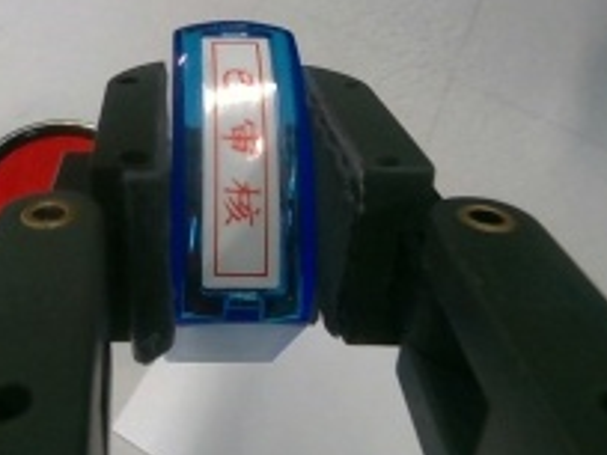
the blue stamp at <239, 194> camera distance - 93 millimeters
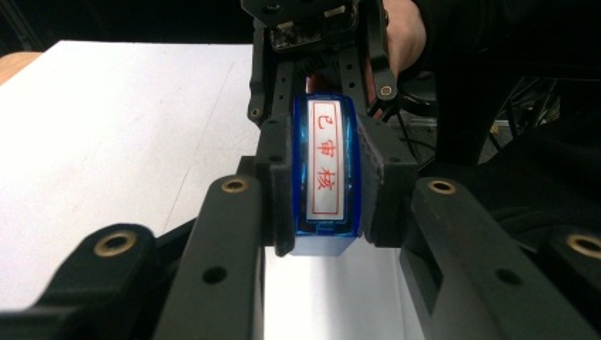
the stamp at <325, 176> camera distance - 91 millimeters
